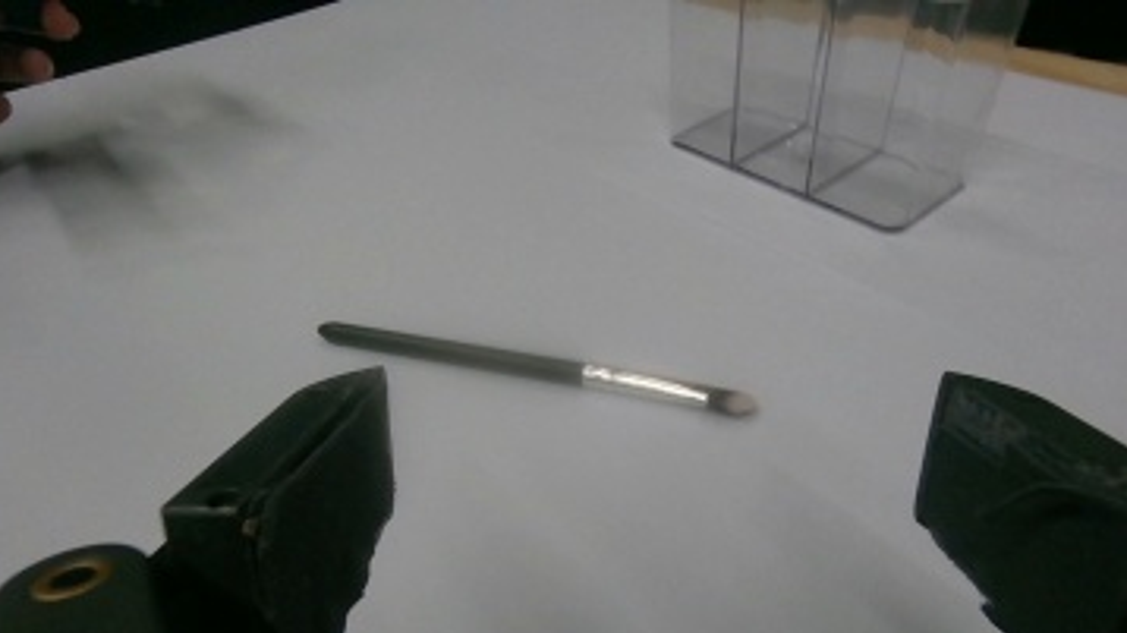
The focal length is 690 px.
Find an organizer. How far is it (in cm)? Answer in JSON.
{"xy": [835, 89], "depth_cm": 25.3}
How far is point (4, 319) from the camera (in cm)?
27.8
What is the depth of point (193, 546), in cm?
6.5
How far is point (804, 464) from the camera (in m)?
0.192
